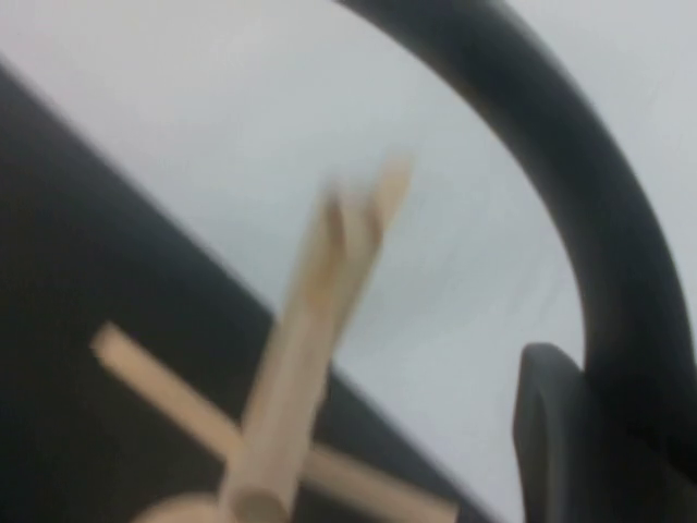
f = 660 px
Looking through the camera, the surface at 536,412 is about 4.1 in away.
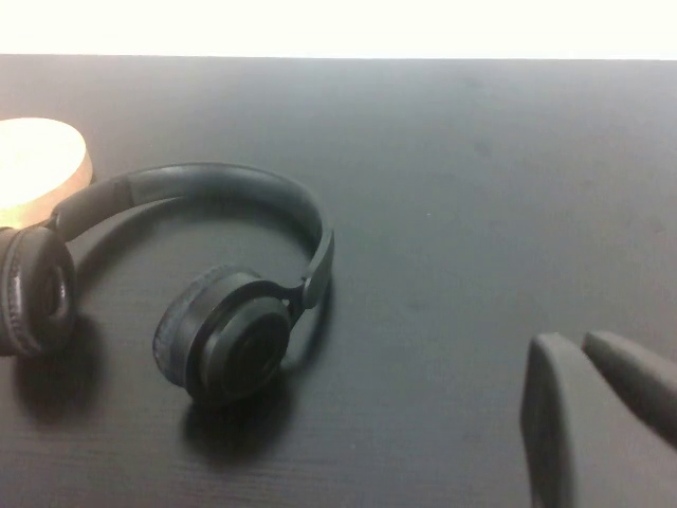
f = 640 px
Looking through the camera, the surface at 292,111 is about 22.3 in away.
